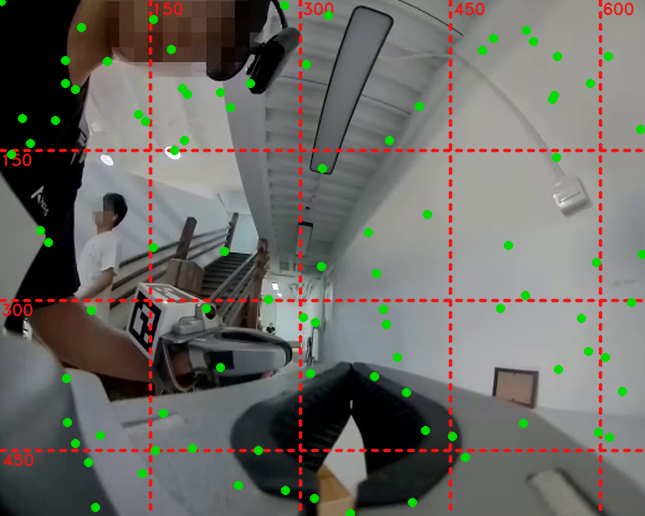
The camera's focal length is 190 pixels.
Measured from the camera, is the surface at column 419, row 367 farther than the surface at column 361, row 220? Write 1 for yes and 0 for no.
0
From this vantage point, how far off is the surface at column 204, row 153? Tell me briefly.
Depth: 2.89 m.
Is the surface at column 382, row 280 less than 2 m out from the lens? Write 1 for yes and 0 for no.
1
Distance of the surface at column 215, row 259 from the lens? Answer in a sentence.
I'd say 4.60 m.
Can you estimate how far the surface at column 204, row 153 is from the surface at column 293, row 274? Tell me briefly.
About 3.09 m.
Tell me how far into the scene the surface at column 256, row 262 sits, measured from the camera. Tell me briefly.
3.19 m from the camera.
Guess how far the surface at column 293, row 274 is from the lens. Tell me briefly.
Approximately 4.50 m.
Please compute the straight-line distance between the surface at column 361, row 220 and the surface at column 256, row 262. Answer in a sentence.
It's about 1.92 m.
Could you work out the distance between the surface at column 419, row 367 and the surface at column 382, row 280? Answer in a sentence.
That's roughly 0.78 m.
